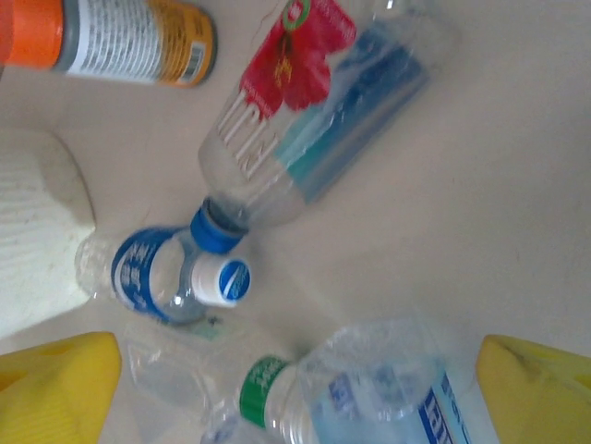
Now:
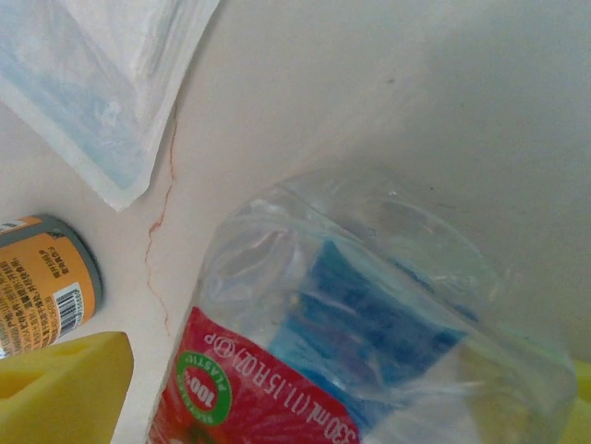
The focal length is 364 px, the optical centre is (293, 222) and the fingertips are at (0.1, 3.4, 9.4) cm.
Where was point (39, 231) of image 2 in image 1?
[195, 8]
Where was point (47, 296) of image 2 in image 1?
[189, 41]
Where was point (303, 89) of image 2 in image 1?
out of view
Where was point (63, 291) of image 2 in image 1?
[197, 44]
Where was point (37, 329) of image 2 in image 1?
[177, 57]
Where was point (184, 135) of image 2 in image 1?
out of view
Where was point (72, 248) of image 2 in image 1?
[208, 24]
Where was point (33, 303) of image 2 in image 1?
[182, 40]
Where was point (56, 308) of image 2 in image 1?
[190, 52]
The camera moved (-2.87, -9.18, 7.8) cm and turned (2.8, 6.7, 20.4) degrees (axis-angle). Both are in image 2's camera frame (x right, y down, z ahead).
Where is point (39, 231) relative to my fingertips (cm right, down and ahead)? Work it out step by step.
In image 1: (195, 8)
Lens distortion: small
Without the rotation = (195, 8) rotated by (-2.8, -6.7, -20.4) degrees = (83, 77)
Disparity in y = 77 - 231 = -154 px
Pixels from centre = 77 - 222 = -145 px
Depth = (focal length * move down - pixels from centre * move ahead) / disparity = (364 * (-9.18) - (-145) * 7.8) / (-154) = (-3341.52 - (-1131)) / (-154) = -2210.52 / (-154) = 14.4 cm
Right of the camera: about -10.2 cm
Down from the camera: about 0.4 cm
Offset = (right, down, depth) - fingertips = (-10.2, 0.4, 14.4) - (0.1, 3.4, 9.4) = (-10.3, -3.0, 5.0) cm
Between the fingers? no
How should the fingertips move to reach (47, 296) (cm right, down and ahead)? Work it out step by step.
In image 1: (189, 41)
Lens distortion: small
Without the rotation = (189, 41) rotated by (-2.8, -6.7, -20.4) degrees = (88, 110)
Disparity in y = 110 - 296 = -186 px
Pixels from centre = 110 - 222 = -112 px
Depth = (focal length * move down - pixels from centre * move ahead) / disparity = (364 * (-9.18) - (-112) * 7.8) / (-186) = (-3341.52 - (-873.6)) / (-186) = -2467.92 / (-186) = 13.3 cm
Right of the camera = (x - centre x) * depth / focal length = (47 - 293) * 13.3 / 364 = -9.0 cm
Down from the camera = (y - centre y) * depth / focal length = (296 - 222) * 13.3 / 364 = 2.7 cm
Offset = (right, down, depth) - fingertips = (-9.0, 2.7, 13.3) - (0.1, 3.4, 9.4) = (-9.1, -0.7, 3.9) cm
Between the fingers? no
